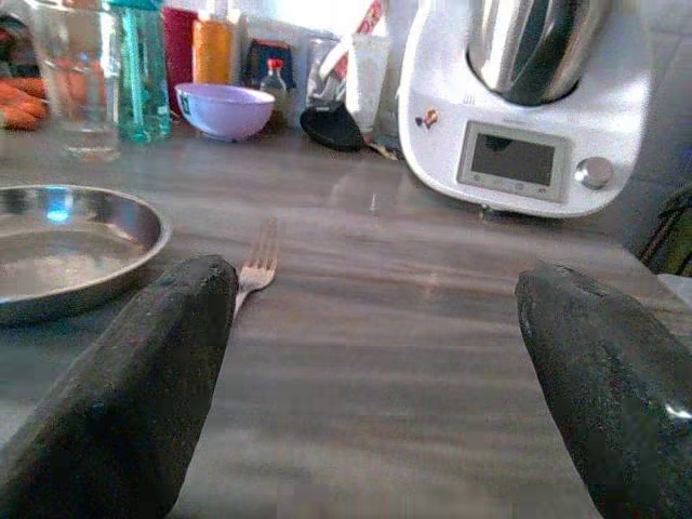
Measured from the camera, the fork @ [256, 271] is 30.9cm away.
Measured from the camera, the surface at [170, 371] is 6.8cm away.
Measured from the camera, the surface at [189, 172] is 48.0cm away.
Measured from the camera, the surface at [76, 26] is 42.0cm away.
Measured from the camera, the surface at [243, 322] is 25.9cm away.
